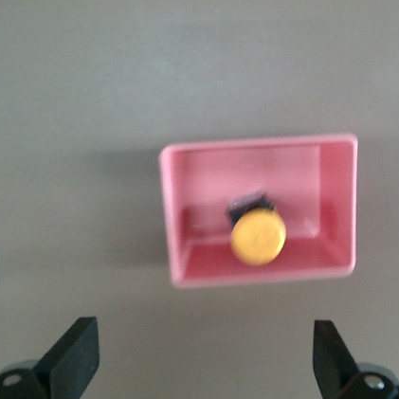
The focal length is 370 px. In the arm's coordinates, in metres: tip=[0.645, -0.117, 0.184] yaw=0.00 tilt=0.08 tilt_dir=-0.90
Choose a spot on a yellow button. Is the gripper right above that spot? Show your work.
Yellow button: at (258, 237)
Spot straight below the gripper: (210, 224)
Error right in the image ≈ 0.036 m
Error up in the image ≈ 0.011 m (measured parallel to the ground, though from here the point appears below the landing spot)
Image right, in the arm's axes = (cos(yaw), sin(yaw)) = (cos(0.00), sin(0.00)) = (1.000, 0.000)
Image up, in the arm's axes = (-sin(yaw), cos(yaw)) = (0.000, 1.000)
Move = error right × image right + error up × image up = 0.036 × (1.000, 0.000) + 0.011 × (0.000, 1.000) = (0.036, 0.011) m
Goal = tip + move = (0.645, -0.117) + (0.036, 0.011) = (0.681, -0.106) m
Length of the move = √(0.036² + 0.011²) = 0.038 m
Lined up (within 0.02 m)? 0.038 ≥ 0.02, so no
